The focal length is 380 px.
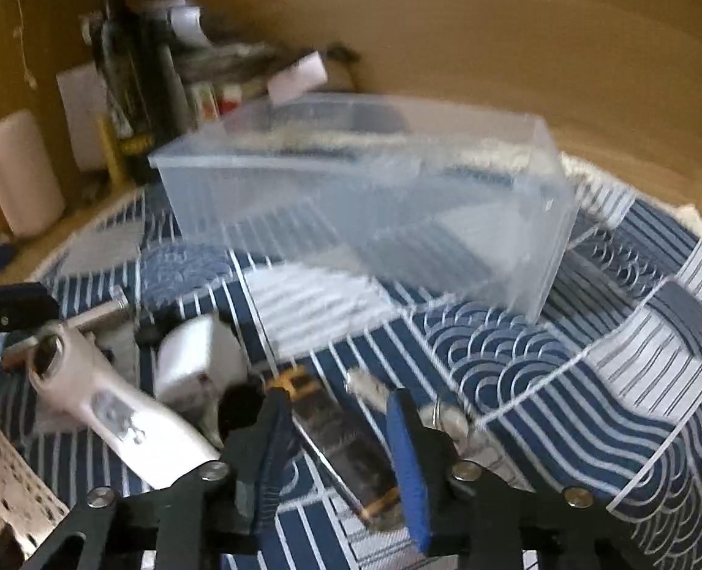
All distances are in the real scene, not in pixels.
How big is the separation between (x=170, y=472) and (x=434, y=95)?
0.42 metres

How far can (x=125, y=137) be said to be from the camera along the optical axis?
0.34m

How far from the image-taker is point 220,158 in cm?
20.1

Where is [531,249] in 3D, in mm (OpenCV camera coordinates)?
(88, -18, 170)

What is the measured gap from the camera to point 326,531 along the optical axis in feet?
0.39

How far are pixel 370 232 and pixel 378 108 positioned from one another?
0.526 feet

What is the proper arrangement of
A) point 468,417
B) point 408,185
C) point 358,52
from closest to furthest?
point 468,417 → point 408,185 → point 358,52

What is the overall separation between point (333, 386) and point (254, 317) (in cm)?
6.6

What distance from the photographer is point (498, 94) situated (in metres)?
0.35

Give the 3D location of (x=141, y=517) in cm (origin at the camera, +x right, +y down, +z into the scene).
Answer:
(-4.4, 4.9, 6.0)

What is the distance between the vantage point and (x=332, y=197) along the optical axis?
19.6cm

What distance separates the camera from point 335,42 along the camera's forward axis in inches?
14.89

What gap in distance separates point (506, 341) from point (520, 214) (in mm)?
67

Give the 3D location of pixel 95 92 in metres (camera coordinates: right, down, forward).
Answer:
(-0.321, -0.254, 0.357)

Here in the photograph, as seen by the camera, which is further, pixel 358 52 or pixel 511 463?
pixel 358 52

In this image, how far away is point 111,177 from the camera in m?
0.42

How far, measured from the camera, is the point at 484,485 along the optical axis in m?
0.07

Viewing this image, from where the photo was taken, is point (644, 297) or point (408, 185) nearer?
point (408, 185)

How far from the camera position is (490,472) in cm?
7.4

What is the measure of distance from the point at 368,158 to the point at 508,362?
253 mm

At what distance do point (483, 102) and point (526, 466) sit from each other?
0.36m

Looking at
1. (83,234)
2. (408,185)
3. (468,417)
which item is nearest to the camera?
(468,417)

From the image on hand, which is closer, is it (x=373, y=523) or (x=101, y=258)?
(x=373, y=523)
